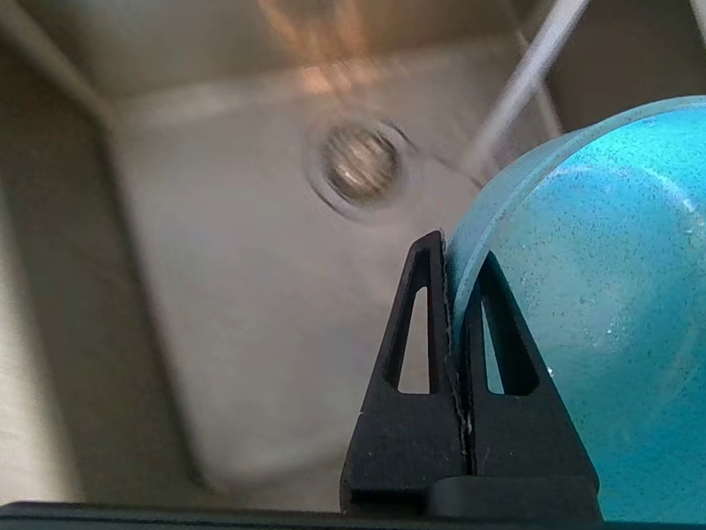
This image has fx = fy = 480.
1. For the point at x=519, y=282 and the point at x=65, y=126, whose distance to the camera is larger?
point at x=65, y=126
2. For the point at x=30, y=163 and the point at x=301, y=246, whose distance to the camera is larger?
point at x=301, y=246
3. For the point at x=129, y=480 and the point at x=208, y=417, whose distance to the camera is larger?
point at x=208, y=417
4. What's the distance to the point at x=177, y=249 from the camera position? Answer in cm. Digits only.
49.3
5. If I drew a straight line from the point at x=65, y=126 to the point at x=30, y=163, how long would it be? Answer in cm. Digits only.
8.8
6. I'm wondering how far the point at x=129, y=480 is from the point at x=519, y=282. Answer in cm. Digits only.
29.6
